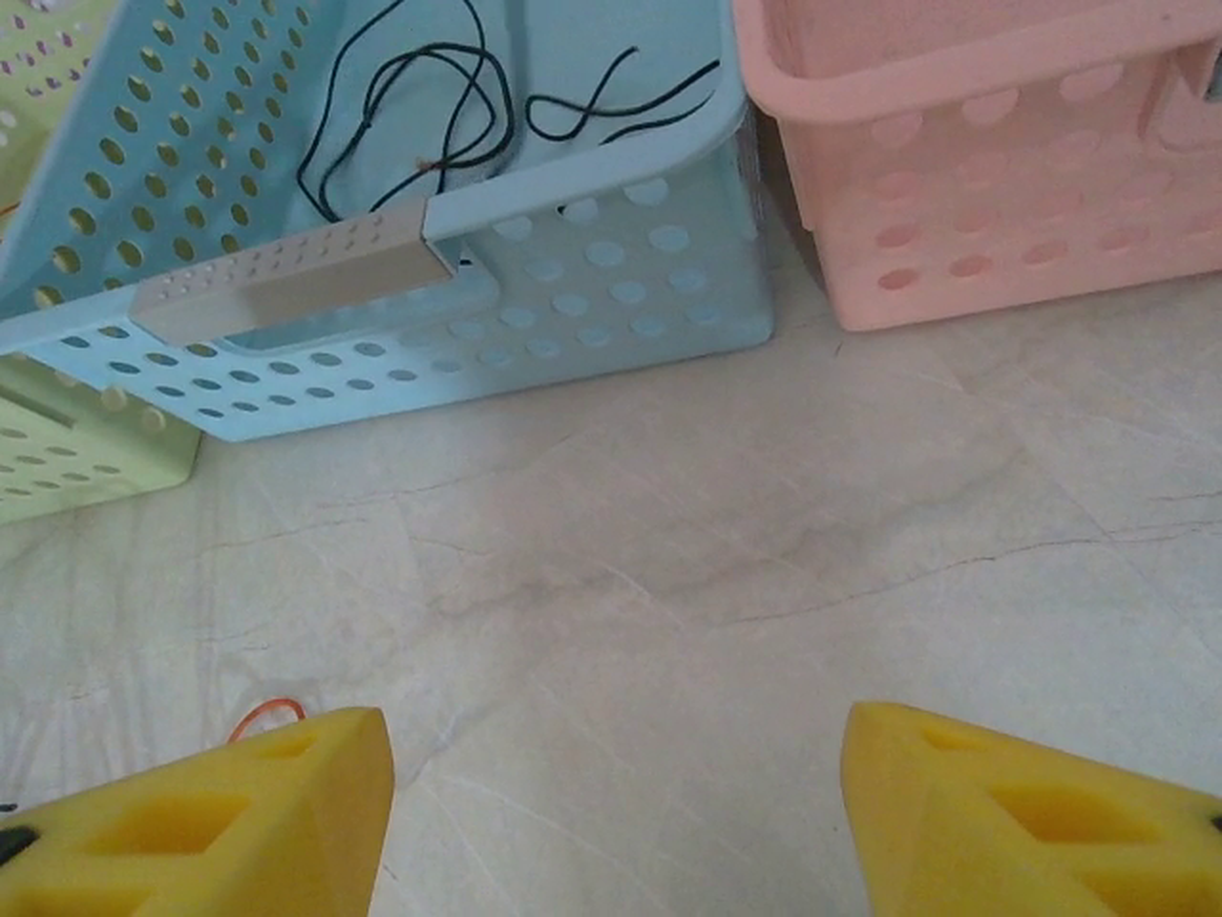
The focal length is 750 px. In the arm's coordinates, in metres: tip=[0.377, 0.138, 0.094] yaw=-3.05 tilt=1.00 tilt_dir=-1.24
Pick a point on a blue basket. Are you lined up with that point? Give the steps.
Blue basket: at (201, 287)
Spot straight below the gripper: (744, 796)
Gap right in the picture ~ -0.092 m
Gap up in the picture ~ 0.099 m
Picture right, in the arm's axes = (cos(yaw), sin(yaw)) = (cos(-3.05), sin(-3.05)) = (-0.996, -0.091)
Picture up, in the arm's axes = (-sin(yaw), cos(yaw)) = (0.091, -0.996)
Move = gap right * picture right + gap up * picture up = -0.092 * (-0.996, -0.091) + 0.099 * (0.091, -0.996) = (0.101, -0.090) m
Goal = tip + move = (0.377, 0.138) + (0.101, -0.090) = (0.478, 0.048) m
Distance to move = sqrt(0.101**2 + (-0.090)**2) = 0.135 m
Lined up (within 0.02 m)? 0.135 >= 0.02, so no
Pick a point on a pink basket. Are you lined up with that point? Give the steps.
Pink basket: at (995, 153)
Spot straight below the gripper: (744, 796)
Gap right in the picture ~ 0.067 m
Gap up in the picture ~ 0.095 m
Picture right, in the arm's axes = (cos(yaw), sin(yaw)) = (cos(-3.05), sin(-3.05)) = (-0.996, -0.091)
Picture up, in the arm's axes = (-sin(yaw), cos(yaw)) = (0.091, -0.996)
Move = gap right * picture right + gap up * picture up = 0.067 * (-0.996, -0.091) + 0.095 * (0.091, -0.996) = (-0.058, -0.101) m
Goal = tip + move = (0.377, 0.138) + (-0.058, -0.101) = (0.319, 0.037) m
Distance to move = sqrt((-0.058)**2 + (-0.101)**2) = 0.116 m
Lined up (within 0.02 m)? 0.116 >= 0.02, so no
